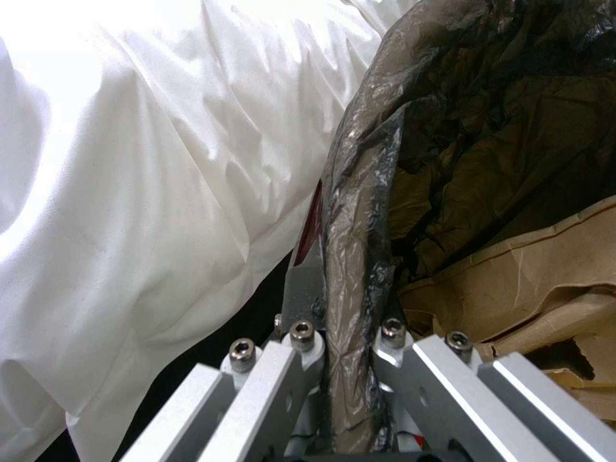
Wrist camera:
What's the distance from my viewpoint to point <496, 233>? roughly 22.2 centimetres
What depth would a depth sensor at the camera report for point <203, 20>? roughly 30.7 centimetres
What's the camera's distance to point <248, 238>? roughly 35.3 centimetres
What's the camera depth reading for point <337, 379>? roughly 9.8 centimetres
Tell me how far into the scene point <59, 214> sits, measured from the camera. roughly 15.5 centimetres
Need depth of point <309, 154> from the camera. roughly 41.5 centimetres
